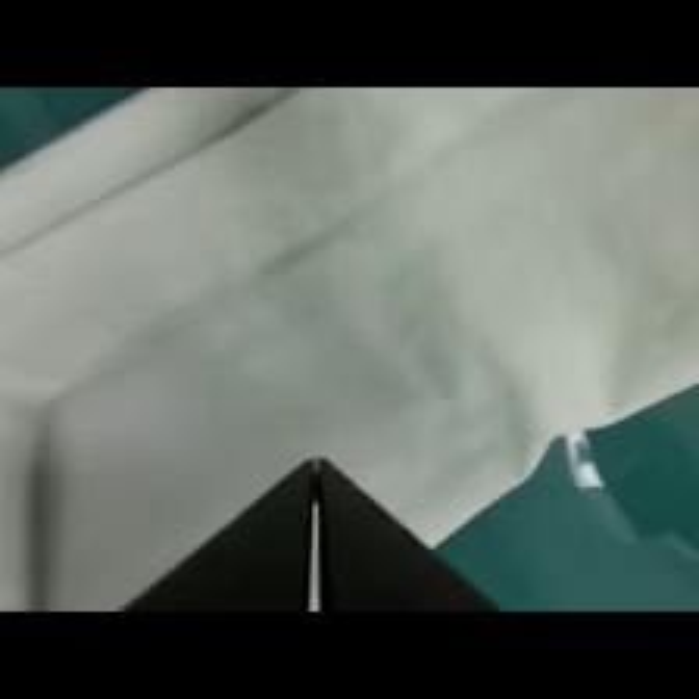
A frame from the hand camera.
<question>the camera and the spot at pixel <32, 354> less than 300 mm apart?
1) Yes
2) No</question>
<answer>1</answer>
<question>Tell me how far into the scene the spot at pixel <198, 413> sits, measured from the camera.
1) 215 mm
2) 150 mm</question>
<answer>1</answer>
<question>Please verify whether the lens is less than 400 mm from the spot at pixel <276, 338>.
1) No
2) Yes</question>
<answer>2</answer>
